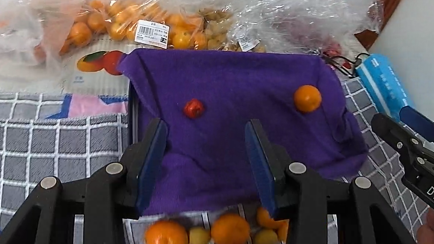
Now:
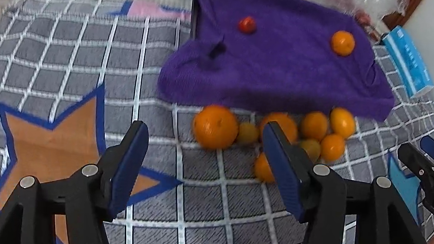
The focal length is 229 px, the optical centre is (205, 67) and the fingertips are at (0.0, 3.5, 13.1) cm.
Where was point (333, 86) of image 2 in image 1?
[299, 154]
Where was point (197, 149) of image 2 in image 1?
out of view
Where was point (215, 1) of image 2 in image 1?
[157, 82]
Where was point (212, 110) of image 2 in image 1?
[160, 227]
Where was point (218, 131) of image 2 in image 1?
out of view
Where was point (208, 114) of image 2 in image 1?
[156, 230]
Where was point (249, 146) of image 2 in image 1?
out of view
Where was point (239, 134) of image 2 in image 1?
[191, 241]
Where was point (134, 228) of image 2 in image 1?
out of view
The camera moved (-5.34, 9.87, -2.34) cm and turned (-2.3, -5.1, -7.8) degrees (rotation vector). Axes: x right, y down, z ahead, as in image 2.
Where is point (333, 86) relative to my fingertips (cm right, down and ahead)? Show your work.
Same point in image 1: (299, 154)
Lens distortion: too large to triangulate
Depth: about 29.4 cm
Right of the camera: about 18.6 cm
Down from the camera: about 2.8 cm
From the fingertips = (right, down, depth) - fingertips = (18.6, 2.8, 29.4) - (0.0, 3.5, 13.1) = (18.6, -0.7, 16.3) cm
Would closing now pinch that exact spot? no
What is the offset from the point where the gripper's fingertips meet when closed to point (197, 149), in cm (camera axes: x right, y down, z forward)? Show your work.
Same point in image 1: out of view, so can't triangulate
Depth: about 20.4 cm
Right of the camera: about -0.8 cm
Down from the camera: about 7.7 cm
From the fingertips = (right, down, depth) - fingertips = (-0.8, 7.7, 20.4) - (0.0, 3.5, 13.1) = (-0.8, 4.2, 7.3) cm
Would closing now pinch that exact spot? no
